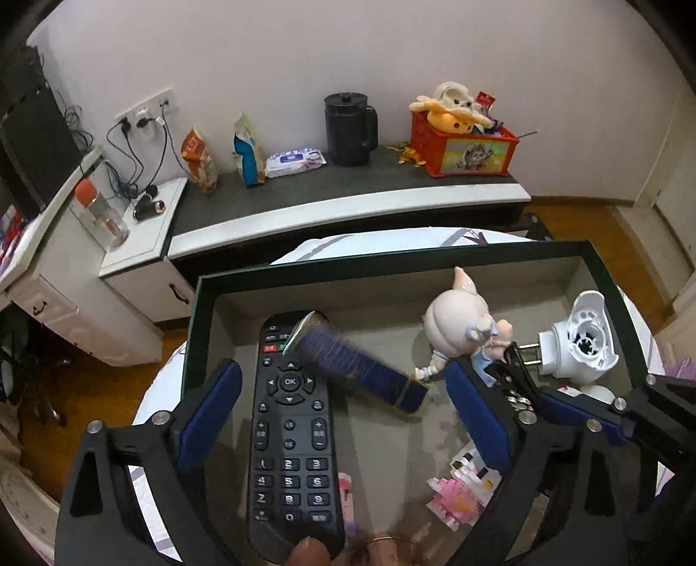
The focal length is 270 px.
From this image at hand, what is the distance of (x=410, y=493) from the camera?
0.117 meters

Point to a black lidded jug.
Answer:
[348, 131]

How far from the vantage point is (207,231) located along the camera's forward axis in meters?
0.696

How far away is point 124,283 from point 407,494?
3.120 feet

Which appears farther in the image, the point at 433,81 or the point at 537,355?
the point at 433,81

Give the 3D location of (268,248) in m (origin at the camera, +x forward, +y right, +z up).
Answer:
(0.725, -0.205, 0.106)

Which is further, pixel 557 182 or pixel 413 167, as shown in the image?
pixel 557 182

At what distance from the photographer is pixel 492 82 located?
67.1 centimetres

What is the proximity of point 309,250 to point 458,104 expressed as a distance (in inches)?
26.97

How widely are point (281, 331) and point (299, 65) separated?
0.829 meters

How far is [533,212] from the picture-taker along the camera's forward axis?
1237 mm

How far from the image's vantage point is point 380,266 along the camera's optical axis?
0.482ft

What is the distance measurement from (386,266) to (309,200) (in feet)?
2.086

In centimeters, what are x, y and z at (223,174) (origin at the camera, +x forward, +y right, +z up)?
(84.6, -42.7, 40.6)

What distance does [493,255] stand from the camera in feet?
0.483

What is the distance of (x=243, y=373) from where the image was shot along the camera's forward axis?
162mm

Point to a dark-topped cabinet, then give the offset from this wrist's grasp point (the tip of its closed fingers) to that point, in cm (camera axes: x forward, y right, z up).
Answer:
[348,192], offset (60.9, 2.1, 30.6)

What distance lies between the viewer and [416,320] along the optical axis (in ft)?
0.577

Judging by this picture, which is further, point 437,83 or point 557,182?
point 557,182
